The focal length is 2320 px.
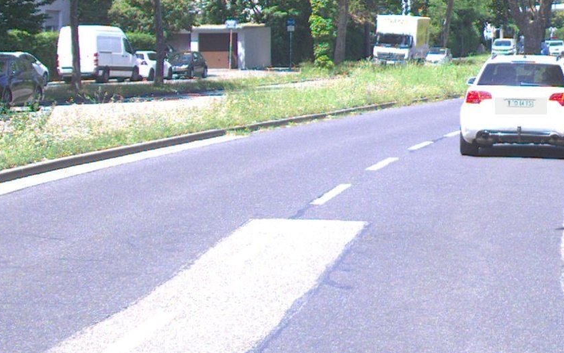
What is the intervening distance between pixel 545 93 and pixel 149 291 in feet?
56.8

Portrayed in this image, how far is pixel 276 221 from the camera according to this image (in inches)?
737

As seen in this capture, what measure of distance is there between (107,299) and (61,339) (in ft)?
5.93

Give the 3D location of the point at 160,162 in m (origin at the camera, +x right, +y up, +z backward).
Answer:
(-1.37, 0.15, -26.33)

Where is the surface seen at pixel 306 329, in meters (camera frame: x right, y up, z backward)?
(0.13, -0.78, -12.00)

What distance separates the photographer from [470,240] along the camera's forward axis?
17163 mm

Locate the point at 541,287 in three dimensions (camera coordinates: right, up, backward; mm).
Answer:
(1596, -678, -14222)

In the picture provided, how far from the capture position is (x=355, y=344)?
11.4 metres

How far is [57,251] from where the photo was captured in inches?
631

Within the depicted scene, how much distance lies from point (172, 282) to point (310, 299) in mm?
957

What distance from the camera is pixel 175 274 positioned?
14.7 meters

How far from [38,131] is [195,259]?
445 inches

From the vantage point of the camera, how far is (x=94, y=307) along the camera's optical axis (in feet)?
42.6

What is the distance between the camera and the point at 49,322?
12.1 meters

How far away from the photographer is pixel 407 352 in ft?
36.2

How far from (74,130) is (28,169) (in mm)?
3320

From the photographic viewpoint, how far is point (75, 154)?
27.0 meters
